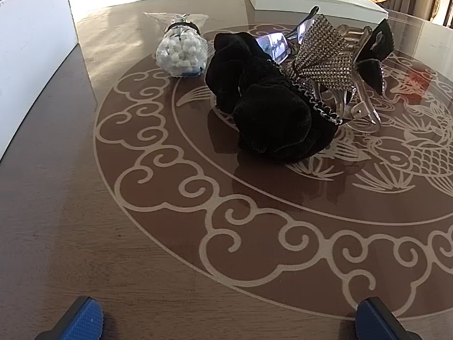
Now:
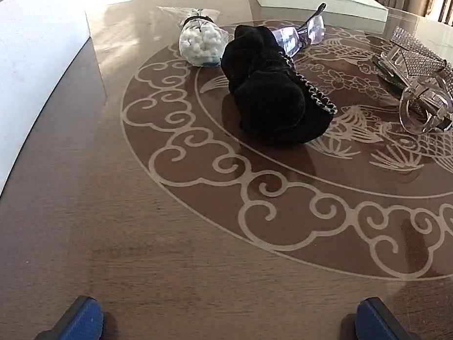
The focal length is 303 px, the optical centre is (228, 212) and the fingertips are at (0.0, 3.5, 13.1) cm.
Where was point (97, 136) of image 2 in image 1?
[71, 154]
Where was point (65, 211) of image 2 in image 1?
[32, 234]
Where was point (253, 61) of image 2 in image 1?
[245, 72]
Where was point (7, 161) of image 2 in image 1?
out of view
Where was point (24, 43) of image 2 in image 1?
[3, 56]
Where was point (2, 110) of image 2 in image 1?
out of view
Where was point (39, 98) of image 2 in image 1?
[19, 111]
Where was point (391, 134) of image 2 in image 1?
[380, 151]
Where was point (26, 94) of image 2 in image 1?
[4, 108]
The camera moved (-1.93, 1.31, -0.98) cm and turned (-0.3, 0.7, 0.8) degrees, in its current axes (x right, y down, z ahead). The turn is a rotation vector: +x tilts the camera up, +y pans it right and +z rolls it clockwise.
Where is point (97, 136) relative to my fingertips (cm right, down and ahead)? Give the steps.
In image 1: (71, 154)
Lens distortion: too large to triangulate
Estimated depth: about 18.4 cm
Right of the camera: about -8.7 cm
Down from the camera: about -5.0 cm
Offset = (right, down, depth) - fingertips = (-8.7, -5.0, 18.4) - (0.0, 3.5, 13.1) = (-8.7, -8.5, 5.3) cm
Between the fingers? no
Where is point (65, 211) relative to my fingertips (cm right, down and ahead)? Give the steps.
In image 1: (32, 234)
Lens distortion: too large to triangulate
Estimated depth: about 14.7 cm
Right of the camera: about -8.8 cm
Down from the camera: about 0.0 cm
Offset = (right, down, depth) - fingertips = (-8.8, 0.0, 14.7) - (0.0, 3.5, 13.1) = (-8.8, -3.5, 1.6) cm
Between the fingers? no
